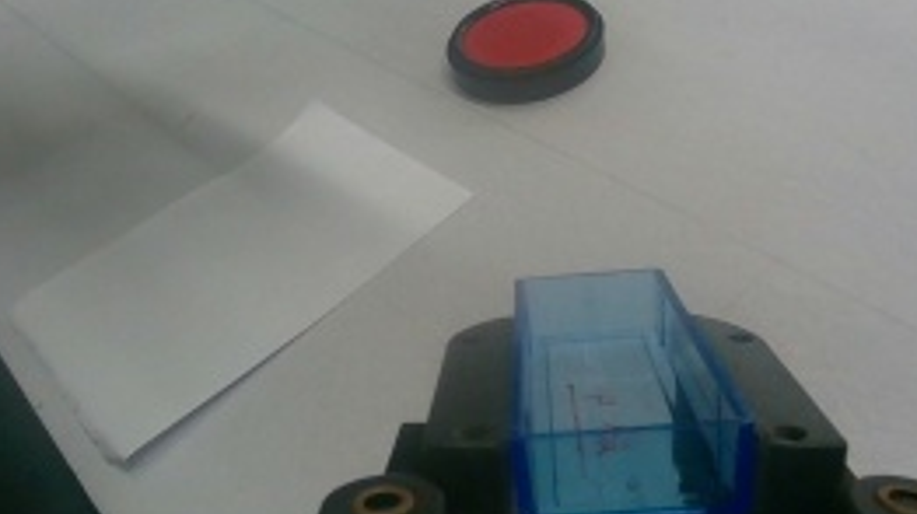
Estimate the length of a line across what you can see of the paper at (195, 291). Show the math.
True span ≈ 14.8 cm
Edge pixels: (67, 383), (395, 149)
Apparent span = √((395 − 67)² + (383 − 149)²) = 403 px
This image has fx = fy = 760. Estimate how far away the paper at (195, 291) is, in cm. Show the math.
Depth = focal length × true span / apparent span = 760 × 14.8 / 403 = 27.9 cm
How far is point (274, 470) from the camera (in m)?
0.224
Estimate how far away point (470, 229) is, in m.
0.275
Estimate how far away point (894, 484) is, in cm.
7.4
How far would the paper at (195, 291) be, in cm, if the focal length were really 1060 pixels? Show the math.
Depth = focal length × true span / apparent span = 1060 × 14.8 / 403 = 38.9 cm
